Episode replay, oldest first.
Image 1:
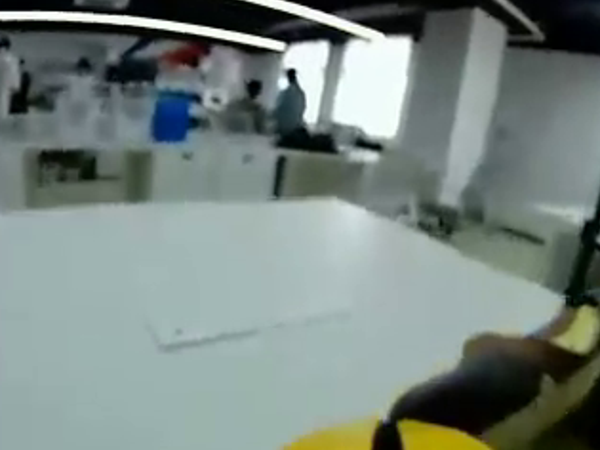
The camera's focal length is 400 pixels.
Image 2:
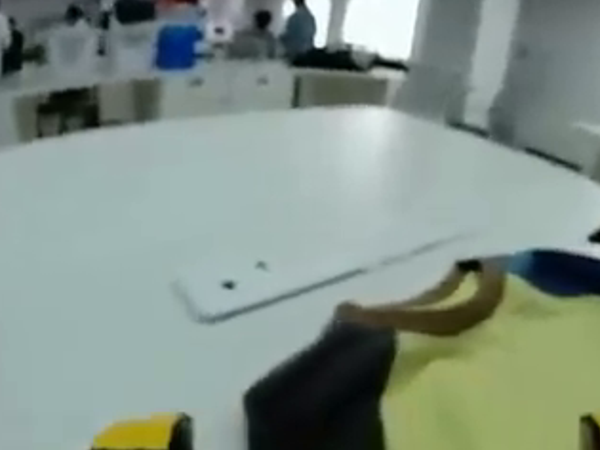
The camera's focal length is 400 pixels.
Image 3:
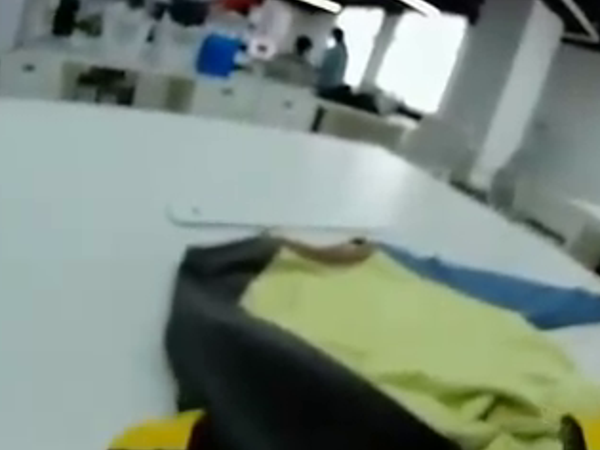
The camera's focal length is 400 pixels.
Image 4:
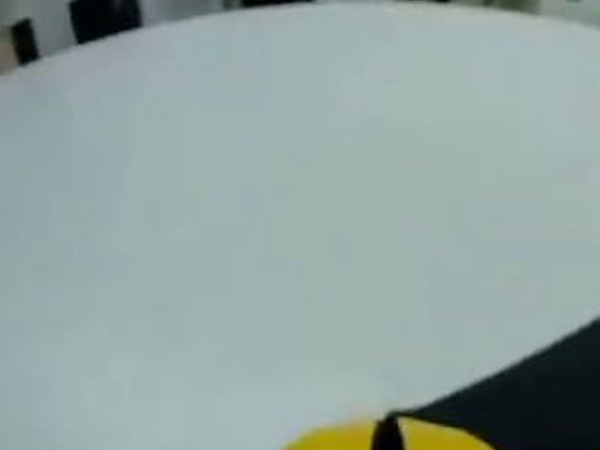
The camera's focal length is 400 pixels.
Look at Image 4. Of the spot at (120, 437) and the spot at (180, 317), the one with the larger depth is the spot at (180, 317).
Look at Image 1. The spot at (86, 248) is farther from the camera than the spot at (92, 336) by 0.8 feet.
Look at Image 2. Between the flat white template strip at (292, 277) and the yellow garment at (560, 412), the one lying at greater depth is the flat white template strip.
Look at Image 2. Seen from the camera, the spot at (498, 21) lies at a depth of 11.4 feet.
